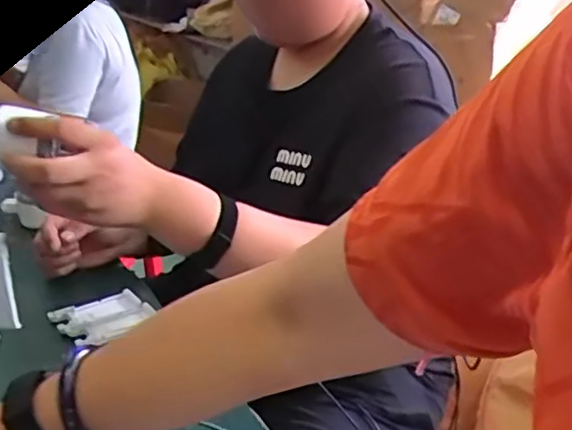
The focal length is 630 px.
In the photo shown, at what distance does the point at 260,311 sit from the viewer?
351mm

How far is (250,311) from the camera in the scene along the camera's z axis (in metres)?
0.354

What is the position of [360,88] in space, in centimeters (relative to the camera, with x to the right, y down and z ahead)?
(11.7, -19.9, 99.8)

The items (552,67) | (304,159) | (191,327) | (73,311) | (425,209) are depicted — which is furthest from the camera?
(304,159)

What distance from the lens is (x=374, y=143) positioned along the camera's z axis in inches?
36.49

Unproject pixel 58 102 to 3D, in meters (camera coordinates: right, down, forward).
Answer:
(-0.476, -0.235, 1.307)

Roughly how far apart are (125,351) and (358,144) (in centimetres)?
59.0

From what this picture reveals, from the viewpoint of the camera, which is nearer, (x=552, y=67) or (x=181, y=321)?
(x=552, y=67)

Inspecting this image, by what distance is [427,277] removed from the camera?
262 millimetres

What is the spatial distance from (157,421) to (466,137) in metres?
0.258

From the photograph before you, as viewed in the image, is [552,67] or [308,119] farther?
[308,119]

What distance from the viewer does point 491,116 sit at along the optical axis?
0.234 metres

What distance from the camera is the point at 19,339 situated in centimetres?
67.5

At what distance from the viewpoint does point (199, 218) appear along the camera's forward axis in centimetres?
63.2

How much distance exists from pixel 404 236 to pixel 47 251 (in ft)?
2.037

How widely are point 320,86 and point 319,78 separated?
21mm

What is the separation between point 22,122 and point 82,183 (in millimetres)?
71

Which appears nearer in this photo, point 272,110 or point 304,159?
point 304,159

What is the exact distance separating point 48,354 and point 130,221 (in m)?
0.197

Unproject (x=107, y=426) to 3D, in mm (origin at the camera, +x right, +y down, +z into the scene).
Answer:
(-110, 131, 383)

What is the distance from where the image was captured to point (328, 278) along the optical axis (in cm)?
33.6

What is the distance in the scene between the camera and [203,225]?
2.079 feet

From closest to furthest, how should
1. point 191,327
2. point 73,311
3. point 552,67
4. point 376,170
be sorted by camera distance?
point 552,67 < point 191,327 < point 73,311 < point 376,170
